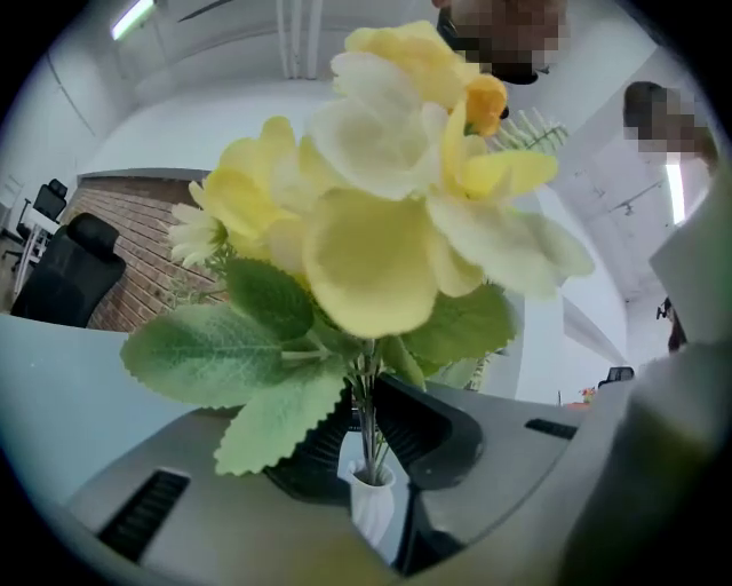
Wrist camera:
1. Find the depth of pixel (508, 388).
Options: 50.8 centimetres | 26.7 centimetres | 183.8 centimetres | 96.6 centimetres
50.8 centimetres
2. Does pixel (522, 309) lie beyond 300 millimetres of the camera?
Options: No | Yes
Yes
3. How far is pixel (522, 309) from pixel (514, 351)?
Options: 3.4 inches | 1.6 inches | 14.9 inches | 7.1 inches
7.1 inches
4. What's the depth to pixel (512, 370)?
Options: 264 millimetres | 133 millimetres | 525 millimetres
525 millimetres
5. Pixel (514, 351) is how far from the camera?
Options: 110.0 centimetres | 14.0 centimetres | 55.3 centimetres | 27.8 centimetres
55.3 centimetres
